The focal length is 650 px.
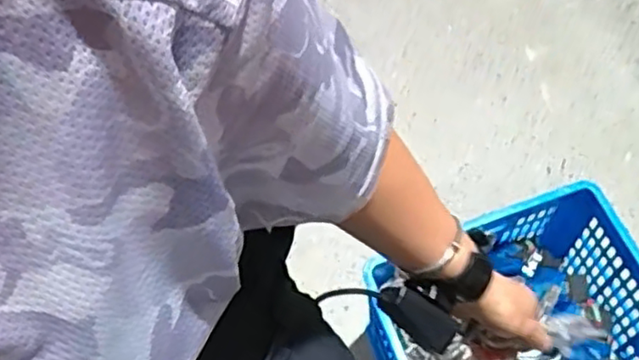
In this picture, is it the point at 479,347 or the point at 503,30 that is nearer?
the point at 479,347

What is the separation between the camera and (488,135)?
4.113 ft

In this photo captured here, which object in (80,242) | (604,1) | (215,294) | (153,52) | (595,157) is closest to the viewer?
(153,52)

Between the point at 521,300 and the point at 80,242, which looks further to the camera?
the point at 521,300

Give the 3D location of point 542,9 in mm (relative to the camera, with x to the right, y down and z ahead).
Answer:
(504, -384, 1432)

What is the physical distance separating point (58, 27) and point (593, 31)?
1.384 meters

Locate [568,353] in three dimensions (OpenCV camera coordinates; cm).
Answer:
(24.7, 17.2, 64.0)

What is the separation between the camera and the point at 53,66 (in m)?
0.188

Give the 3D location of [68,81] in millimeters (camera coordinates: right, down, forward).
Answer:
(-72, -29, 192)

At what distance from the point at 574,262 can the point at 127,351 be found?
84.8 cm

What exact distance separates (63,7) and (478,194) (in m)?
1.081

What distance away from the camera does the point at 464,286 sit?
0.538m

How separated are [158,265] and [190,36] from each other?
9.2 centimetres

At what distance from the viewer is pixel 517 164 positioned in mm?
1220

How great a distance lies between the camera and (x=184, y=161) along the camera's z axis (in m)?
0.230

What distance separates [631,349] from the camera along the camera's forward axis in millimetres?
904

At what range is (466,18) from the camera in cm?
139.6

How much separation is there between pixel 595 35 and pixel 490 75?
9.96 inches

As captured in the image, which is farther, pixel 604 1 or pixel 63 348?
pixel 604 1

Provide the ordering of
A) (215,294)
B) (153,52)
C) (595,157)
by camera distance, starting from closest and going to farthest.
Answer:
(153,52) → (215,294) → (595,157)

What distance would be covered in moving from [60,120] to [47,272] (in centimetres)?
5.8

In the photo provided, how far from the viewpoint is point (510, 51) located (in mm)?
1389

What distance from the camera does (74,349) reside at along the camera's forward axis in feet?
0.796
